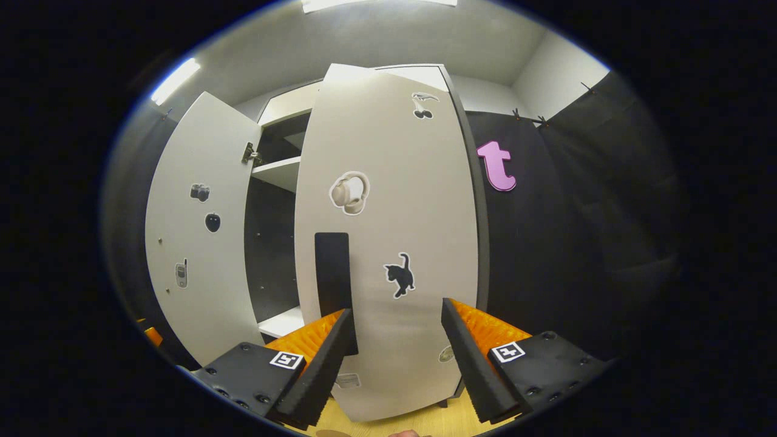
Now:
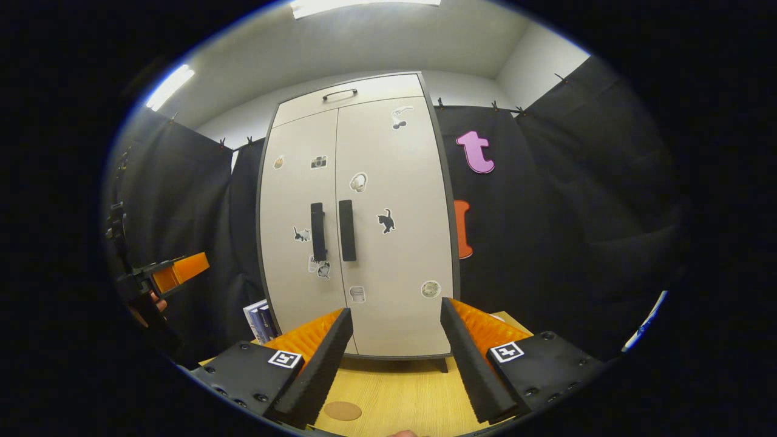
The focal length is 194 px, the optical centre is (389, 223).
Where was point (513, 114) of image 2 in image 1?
[536, 124]
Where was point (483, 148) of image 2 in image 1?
[505, 161]
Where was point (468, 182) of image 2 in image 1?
[488, 200]
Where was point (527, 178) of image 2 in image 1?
[551, 197]
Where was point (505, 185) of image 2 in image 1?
[527, 205]
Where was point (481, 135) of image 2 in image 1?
[502, 146]
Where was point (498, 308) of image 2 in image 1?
hidden
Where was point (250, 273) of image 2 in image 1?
hidden
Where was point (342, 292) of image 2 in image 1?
hidden
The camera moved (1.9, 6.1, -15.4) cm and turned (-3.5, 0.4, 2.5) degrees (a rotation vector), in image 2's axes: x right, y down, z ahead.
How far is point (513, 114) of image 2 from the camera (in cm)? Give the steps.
Match in image 1: (536, 124)
Lens distortion: too large to triangulate
Depth: about 91.1 cm
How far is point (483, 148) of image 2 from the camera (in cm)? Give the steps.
Match in image 1: (505, 161)
Lens distortion: too large to triangulate
Depth: about 91.5 cm
